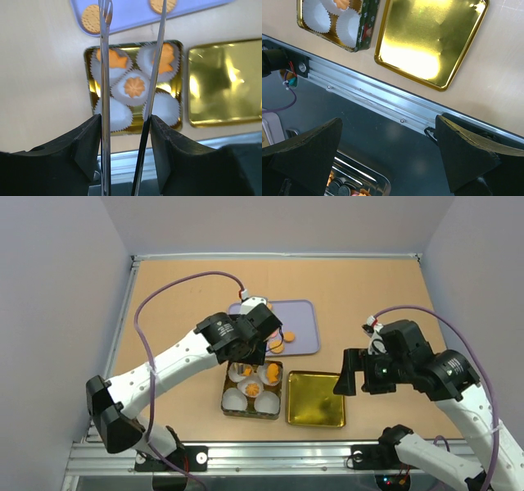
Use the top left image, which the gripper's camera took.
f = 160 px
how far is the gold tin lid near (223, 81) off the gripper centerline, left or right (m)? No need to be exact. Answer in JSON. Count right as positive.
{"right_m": 0.20}

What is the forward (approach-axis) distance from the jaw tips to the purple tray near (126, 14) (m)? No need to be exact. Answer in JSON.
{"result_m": 0.23}

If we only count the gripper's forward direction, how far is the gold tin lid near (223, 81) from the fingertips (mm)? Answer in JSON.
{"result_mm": 156}

